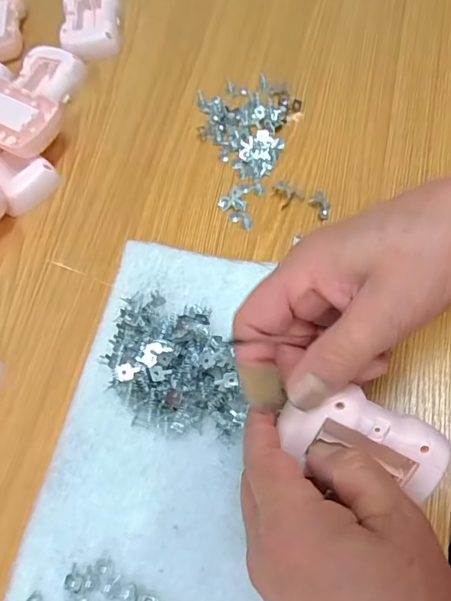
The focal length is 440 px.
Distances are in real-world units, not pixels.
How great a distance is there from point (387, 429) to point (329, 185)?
8.56 inches

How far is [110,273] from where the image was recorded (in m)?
0.358

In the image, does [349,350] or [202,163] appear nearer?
[349,350]

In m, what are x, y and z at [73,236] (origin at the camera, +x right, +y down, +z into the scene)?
(-0.115, -0.045, 0.385)

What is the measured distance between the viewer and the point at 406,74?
400 mm

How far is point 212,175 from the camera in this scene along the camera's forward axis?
1.275 ft

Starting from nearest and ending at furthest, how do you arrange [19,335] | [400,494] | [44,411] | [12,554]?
[400,494] < [12,554] < [44,411] < [19,335]

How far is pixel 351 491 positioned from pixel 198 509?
11.6 centimetres

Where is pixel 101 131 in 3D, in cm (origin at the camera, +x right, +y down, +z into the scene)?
(-10.2, -14.0, 43.7)

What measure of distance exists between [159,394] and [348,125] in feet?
0.890

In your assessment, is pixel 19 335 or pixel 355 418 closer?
pixel 355 418

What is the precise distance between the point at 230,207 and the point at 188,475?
20.6 centimetres

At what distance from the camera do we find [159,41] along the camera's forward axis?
1.577ft

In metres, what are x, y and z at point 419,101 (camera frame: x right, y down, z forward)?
(0.167, -0.165, 0.385)

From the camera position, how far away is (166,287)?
0.332 m

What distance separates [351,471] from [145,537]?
14.4 cm

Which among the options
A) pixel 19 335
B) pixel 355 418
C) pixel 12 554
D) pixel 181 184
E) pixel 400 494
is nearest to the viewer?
pixel 400 494

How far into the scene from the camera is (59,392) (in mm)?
319

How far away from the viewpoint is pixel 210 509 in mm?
251

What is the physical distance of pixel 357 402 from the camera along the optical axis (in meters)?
0.199

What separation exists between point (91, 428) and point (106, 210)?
17.8 centimetres

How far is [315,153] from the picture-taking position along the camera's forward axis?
0.377 metres

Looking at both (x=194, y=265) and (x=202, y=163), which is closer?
(x=194, y=265)
